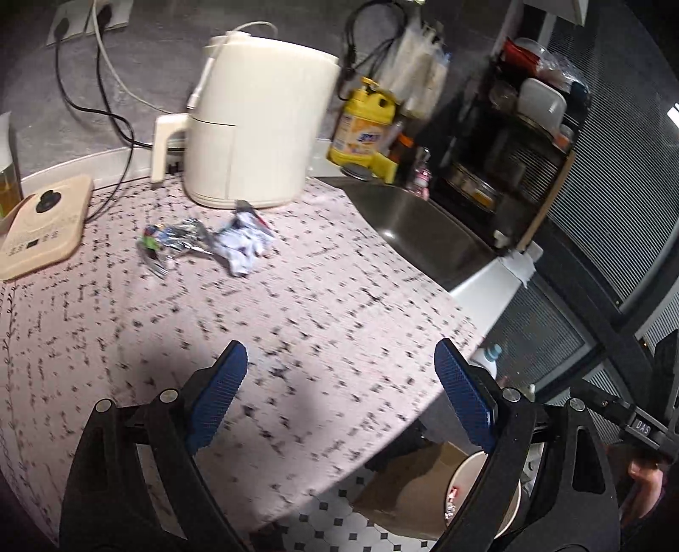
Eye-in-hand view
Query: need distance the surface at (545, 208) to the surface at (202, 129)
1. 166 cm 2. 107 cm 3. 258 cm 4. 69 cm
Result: 4
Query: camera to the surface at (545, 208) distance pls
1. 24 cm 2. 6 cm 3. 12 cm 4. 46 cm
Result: 4
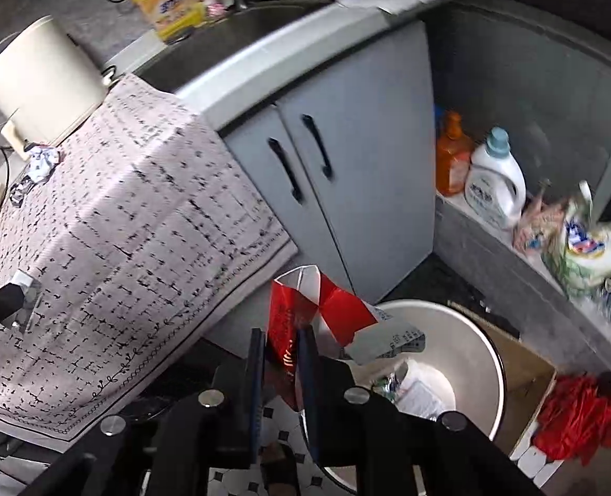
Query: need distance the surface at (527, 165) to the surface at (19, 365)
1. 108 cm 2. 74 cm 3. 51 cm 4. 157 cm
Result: 1
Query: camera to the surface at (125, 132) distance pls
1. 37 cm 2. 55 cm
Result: 1
